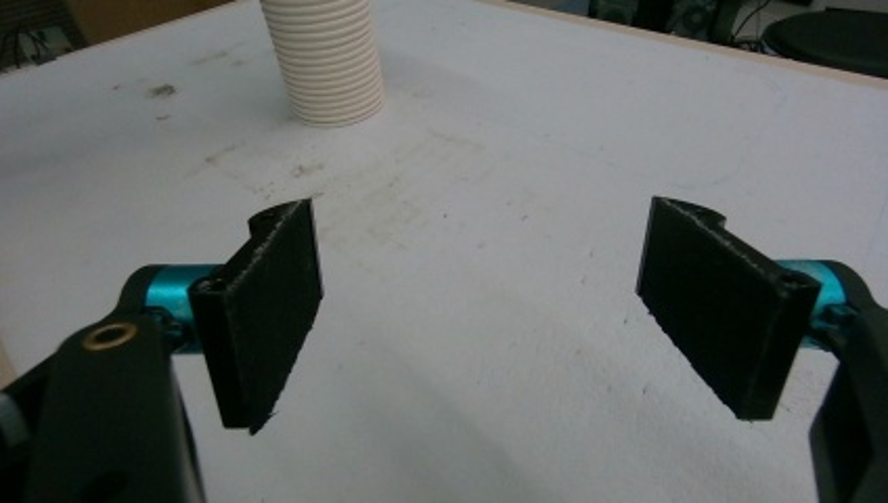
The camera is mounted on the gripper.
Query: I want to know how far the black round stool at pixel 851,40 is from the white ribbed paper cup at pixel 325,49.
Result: about 106.9 cm
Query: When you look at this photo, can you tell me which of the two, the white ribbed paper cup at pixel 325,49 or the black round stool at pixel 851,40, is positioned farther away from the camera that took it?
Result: the black round stool
